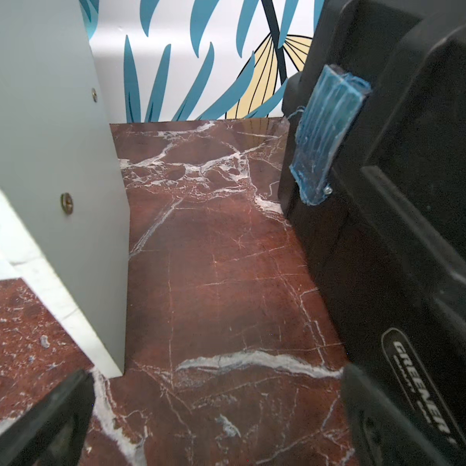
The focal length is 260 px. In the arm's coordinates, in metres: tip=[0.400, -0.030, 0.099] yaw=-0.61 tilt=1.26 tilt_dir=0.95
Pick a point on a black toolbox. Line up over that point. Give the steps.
Black toolbox: pixel (448, 237)
Spot straight below the gripper: (212, 431)
Gap right in the picture ≈ 0.088 m
Gap up in the picture ≈ 0.038 m
Picture right, in the arm's axes = (cos(yaw), sin(yaw)) = (cos(-0.61), sin(-0.61)) = (0.820, -0.573)
Picture up, in the arm's axes = (-sin(yaw), cos(yaw)) = (0.573, 0.820)
Move = gap right × picture right + gap up × picture up = 0.088 × (0.820, -0.573) + 0.038 × (0.573, 0.820) = (0.094, -0.019) m
Goal = tip + move = (0.400, -0.030) + (0.094, -0.019) = (0.494, -0.049) m
Length of the move = √(0.094² + (-0.019)²) = 0.096 m
Lined up to begin with (within 0.02 m)? 0.096 ≥ 0.02, so no
